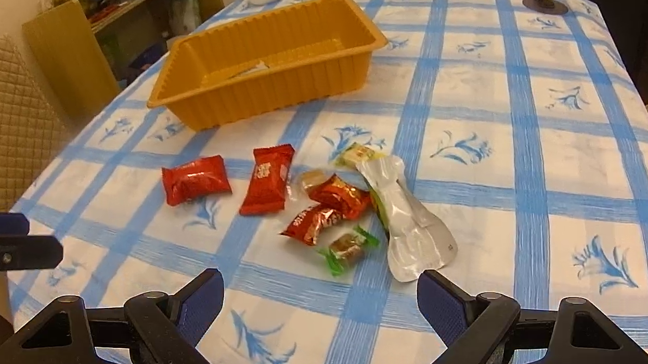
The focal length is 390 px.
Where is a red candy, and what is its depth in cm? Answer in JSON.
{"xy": [197, 178], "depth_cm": 35.4}
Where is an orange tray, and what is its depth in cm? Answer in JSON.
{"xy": [287, 72], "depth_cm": 40.3}
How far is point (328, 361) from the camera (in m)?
0.23
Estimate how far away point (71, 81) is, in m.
1.05
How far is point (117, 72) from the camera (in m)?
1.30
